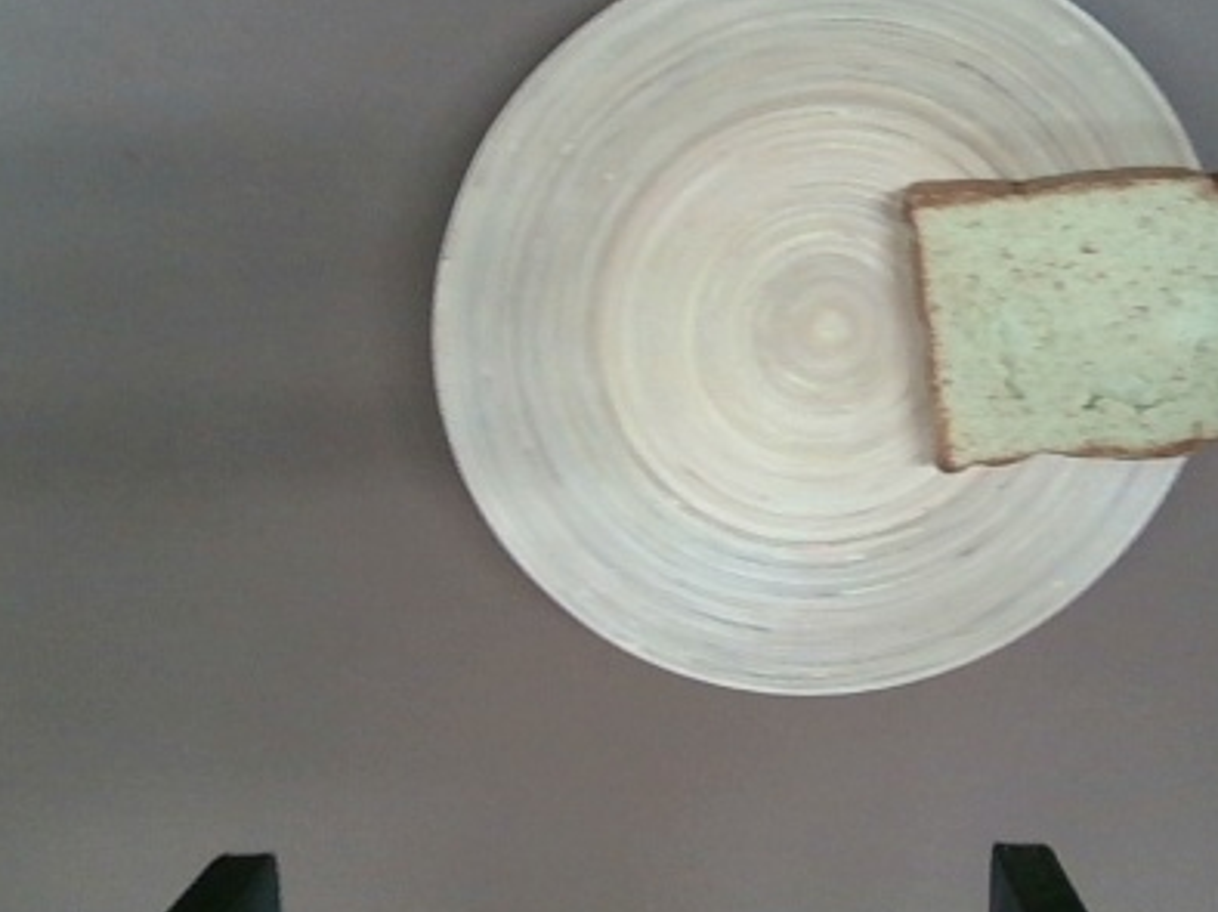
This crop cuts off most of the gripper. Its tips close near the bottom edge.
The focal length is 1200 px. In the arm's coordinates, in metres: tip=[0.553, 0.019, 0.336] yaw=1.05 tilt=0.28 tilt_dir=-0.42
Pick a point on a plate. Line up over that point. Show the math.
Plate: pixel (684, 350)
Where the gripper would land: (663, 273)
Error right in the image ≈ 0.007 m
Error up in the image ≈ -0.033 m
Image right, in the arm's axes = (cos(yaw), sin(yaw)) = (cos(1.05), sin(1.05)) = (0.498, 0.867)
Image up, in the arm's axes = (-sin(yaw), cos(yaw)) = (-0.867, 0.498)
Move = error right · image right + error up · image up = 0.007 · (0.498, 0.867) + (-0.033) · (-0.867, 0.498) = (0.032, -0.010) m
New position = tip + move = (0.553, 0.019) + (0.032, -0.010) = (0.585, 0.009) m
Length of the move = √(0.032² + (-0.010)²) = 0.034 m
Lined up before moving (within 0.02 m)? 0.034 ≥ 0.02, so no
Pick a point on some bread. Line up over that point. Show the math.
Bread: pixel (1123, 310)
Where the gripper would land: (663, 273)
Error right in the image ≈ 0.171 m
Error up in the image ≈ -0.009 m
Image right, in the arm's axes = (cos(yaw), sin(yaw)) = (cos(1.05), sin(1.05)) = (0.498, 0.867)
Image up, in the arm's axes = (-sin(yaw), cos(yaw)) = (-0.867, 0.498)
Move = error right · image right + error up · image up = 0.171 · (0.498, 0.867) + (-0.009) · (-0.867, 0.498) = (0.093, 0.144) m
New position = tip + move = (0.553, 0.019) + (0.093, 0.144) = (0.646, 0.163) m
Length of the move = √(0.093² + 0.144²) = 0.171 m
Lined up before moving (within 0.02 m)? 0.171 ≥ 0.02, so no
